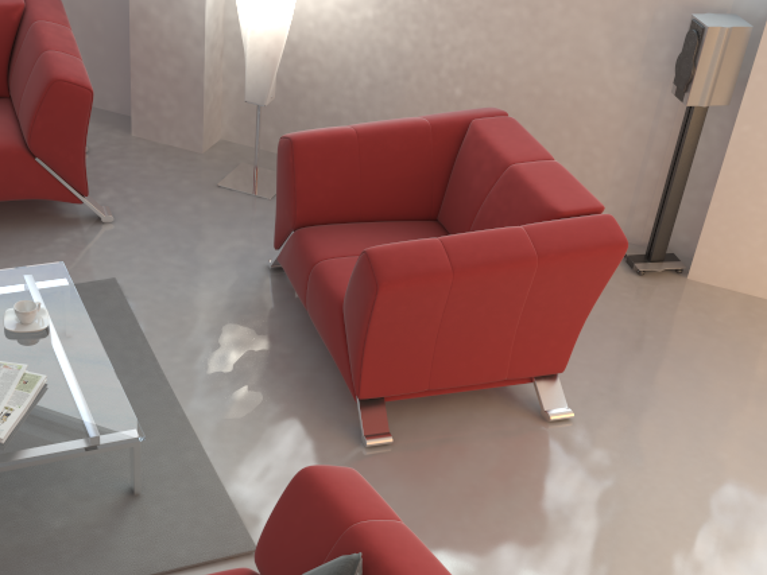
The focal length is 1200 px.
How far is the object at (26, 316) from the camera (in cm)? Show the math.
Edges: (3, 317), (49, 318)
Physical size ≈ 15.5 cm
Size in pixels = √((49 - 3)² + (318 - 317)²) = 46 px
Distance from the camera = focal length · physical size / size in pixels = 1200 · 15.5 / 46 = 404.3 cm
